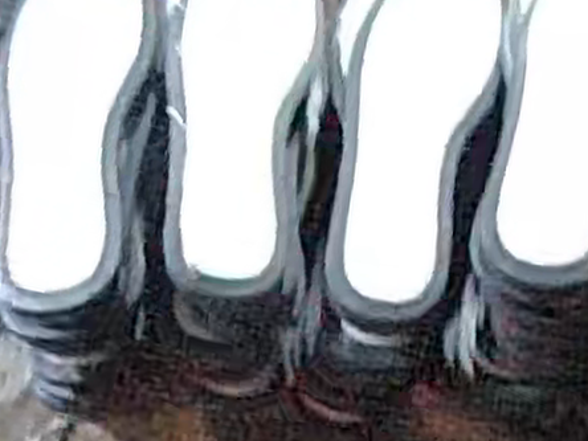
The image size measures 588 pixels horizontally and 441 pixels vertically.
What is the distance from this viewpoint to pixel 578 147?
51.0 centimetres

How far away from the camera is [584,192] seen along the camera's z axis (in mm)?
498

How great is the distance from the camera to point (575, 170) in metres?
0.50

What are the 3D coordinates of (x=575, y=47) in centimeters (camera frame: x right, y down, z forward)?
(15.1, -9.3, 54.0)

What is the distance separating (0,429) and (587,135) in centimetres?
39.5

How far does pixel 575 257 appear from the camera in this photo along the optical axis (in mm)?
486

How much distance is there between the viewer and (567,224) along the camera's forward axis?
19.45 inches

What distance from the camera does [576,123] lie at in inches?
20.32

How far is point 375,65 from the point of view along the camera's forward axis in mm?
602

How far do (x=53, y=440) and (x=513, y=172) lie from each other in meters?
0.33

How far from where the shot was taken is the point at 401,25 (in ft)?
1.98

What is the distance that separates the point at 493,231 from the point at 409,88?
13.0 centimetres

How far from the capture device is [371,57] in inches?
23.77

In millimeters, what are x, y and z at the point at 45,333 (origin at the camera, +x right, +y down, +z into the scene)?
(-126, 58, 536)

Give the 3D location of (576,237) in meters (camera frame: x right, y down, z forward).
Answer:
(0.137, 0.008, 0.489)

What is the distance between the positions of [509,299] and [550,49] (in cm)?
13.9

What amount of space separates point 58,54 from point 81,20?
0.03m
